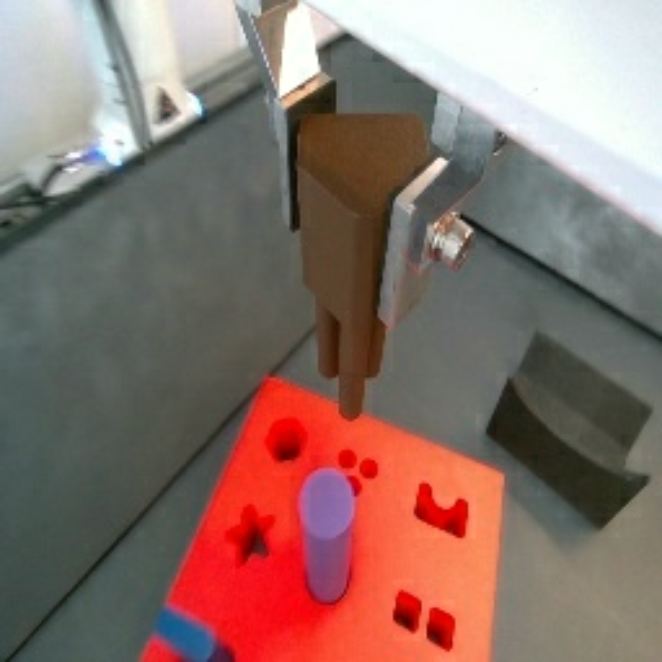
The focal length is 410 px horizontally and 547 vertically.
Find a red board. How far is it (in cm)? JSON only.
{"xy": [427, 515], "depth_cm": 35.5}
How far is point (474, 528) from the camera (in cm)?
32.7
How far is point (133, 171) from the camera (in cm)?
38.9
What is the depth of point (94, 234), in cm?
36.7
